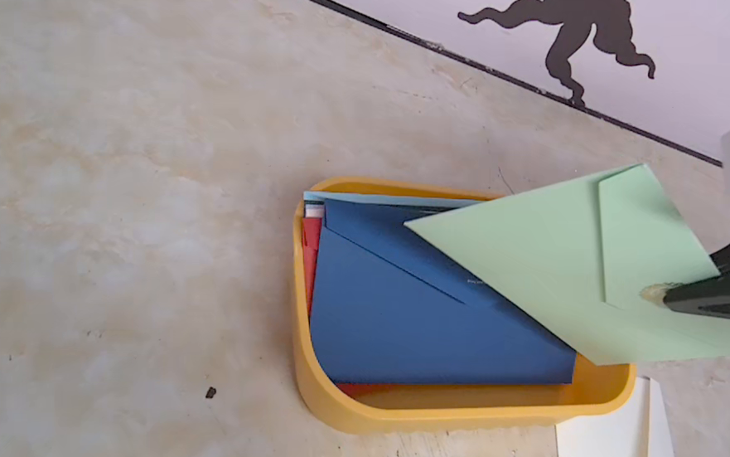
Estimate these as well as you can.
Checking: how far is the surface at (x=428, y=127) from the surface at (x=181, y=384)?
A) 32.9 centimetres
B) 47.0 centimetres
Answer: A
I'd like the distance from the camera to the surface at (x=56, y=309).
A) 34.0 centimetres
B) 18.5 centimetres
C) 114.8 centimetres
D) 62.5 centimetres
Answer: A
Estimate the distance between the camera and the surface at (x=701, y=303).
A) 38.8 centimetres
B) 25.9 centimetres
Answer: B
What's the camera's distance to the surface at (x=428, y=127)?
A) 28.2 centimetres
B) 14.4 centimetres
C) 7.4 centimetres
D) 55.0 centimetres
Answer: D
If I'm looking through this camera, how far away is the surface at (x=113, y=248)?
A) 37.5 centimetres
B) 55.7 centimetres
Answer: A
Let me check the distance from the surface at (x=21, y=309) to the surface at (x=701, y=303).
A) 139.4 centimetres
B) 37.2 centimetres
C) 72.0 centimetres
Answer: B
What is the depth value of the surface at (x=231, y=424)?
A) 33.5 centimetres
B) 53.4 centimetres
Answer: A
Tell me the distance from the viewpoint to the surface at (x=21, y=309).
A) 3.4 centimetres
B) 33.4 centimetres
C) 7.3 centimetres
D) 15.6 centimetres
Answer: B
